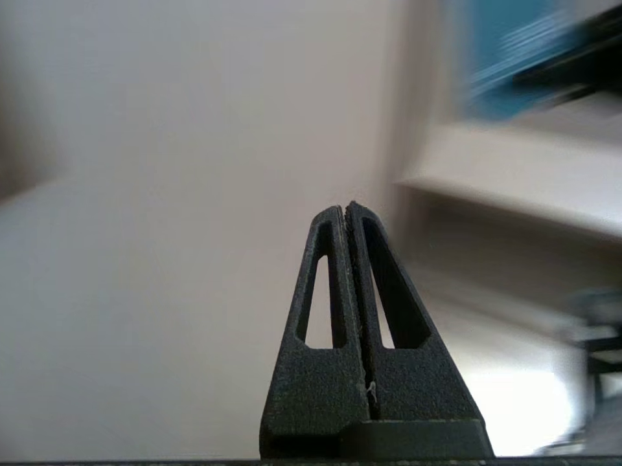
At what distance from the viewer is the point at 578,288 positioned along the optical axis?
50.79 inches

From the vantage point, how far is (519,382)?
3.507 feet

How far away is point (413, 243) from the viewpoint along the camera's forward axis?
4.718 feet

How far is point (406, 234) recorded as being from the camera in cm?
144.9

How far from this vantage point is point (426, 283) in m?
1.297
